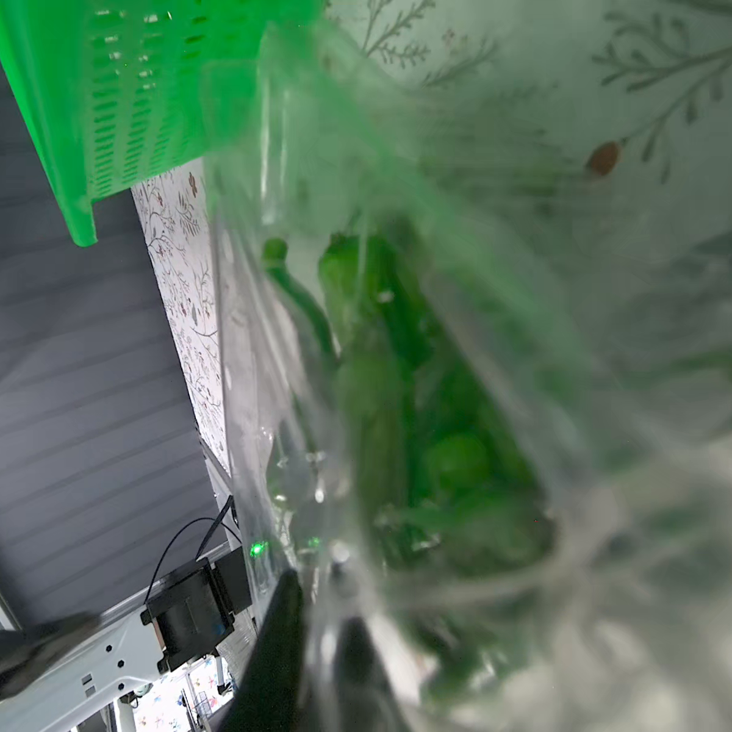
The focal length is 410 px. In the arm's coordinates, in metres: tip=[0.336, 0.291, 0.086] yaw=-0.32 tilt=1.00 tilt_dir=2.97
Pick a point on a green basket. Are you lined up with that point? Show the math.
Green basket: at (104, 64)
Spot straight below the gripper: (528, 452)
Error right in the picture ≈ -0.096 m
Error up in the picture ≈ 0.095 m
Picture right, in the arm's axes = (cos(yaw), sin(yaw)) = (cos(-0.32), sin(-0.32)) = (0.949, -0.315)
Picture up, in the arm's axes = (-sin(yaw), cos(yaw)) = (0.315, 0.949)
Move = error right × picture right + error up × picture up = -0.096 × (0.949, -0.315) + 0.095 × (0.315, 0.949) = (-0.061, 0.120) m
Target = tip + move = (0.336, 0.291) + (-0.061, 0.120) = (0.275, 0.411) m
Distance to move = √((-0.061)² + 0.120²) = 0.135 m
Lined up (within 0.02 m)? 0.135 ≥ 0.02, so no
